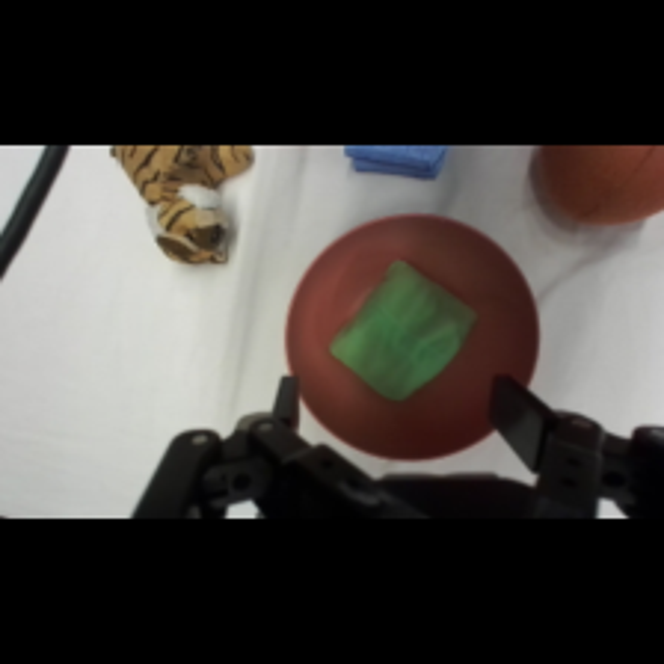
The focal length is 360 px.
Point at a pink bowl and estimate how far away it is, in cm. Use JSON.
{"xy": [324, 303], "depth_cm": 29.1}
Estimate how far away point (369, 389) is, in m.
0.31
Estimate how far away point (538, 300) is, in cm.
29.8
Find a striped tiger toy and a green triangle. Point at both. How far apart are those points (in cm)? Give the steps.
Striped tiger toy: pixel (182, 197), depth ≈ 27.1 cm
Green triangle: pixel (404, 330), depth ≈ 29.4 cm
Difference in the image plane ≈ 20.0 cm
Depth difference = 29.4 − 27.1 = 2.3 cm
Total distance = √(difference in the image plane² + depth difference²) = √(20.0² + 2.3²) = 20.1 cm
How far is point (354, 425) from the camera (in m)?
0.29
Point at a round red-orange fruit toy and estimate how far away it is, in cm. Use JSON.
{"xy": [600, 182], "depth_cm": 23.0}
